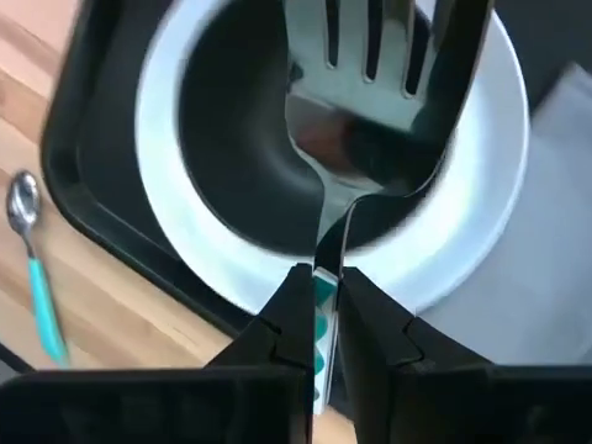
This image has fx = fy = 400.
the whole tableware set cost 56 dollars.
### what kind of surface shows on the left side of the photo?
it's a light wooden surface with visible planks.

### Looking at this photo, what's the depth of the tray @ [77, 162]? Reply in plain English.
Roughly 13.8in from the viewpoint.

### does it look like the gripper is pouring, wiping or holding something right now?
holding

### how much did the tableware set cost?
it cost 56 dollars.

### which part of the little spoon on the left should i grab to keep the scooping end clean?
handle

